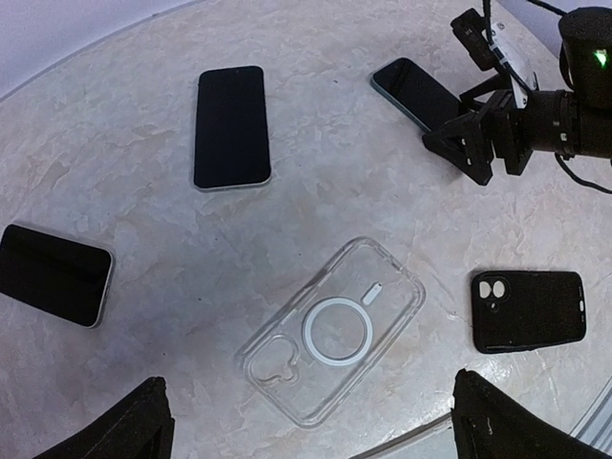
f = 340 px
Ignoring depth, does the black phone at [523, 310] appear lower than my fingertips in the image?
No.

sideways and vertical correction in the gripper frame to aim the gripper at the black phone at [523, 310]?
Move the gripper 20.7 cm right and 10.2 cm down.

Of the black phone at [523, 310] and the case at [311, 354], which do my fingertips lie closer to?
The case — that one's closer.

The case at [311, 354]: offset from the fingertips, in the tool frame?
The hand-frame displacement from the fingertips to the case at [311, 354] is 0.3 cm right, 11.0 cm down and 12.1 cm forward.

